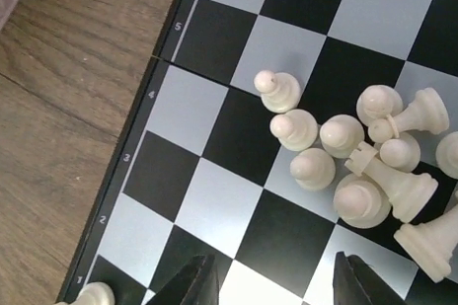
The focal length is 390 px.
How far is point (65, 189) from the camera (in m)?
0.212
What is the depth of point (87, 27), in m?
0.217
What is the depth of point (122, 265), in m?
0.175
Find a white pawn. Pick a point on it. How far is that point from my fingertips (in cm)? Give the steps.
Where the fingertips would meet: pixel (275, 278), depth ≈ 9.5 cm
White pawn: pixel (424, 114), depth ≈ 12.4 cm
Ahead = object depth − fingertip depth = 12.4 − 9.5 = 2.9 cm
Right of the fingertips ≈ 4.9 cm
Down from the fingertips ≈ -4.2 cm
Distance = √(ahead² + right² + down²) = √(2.9² + 4.9² + (-4.2)²) = 7.1 cm
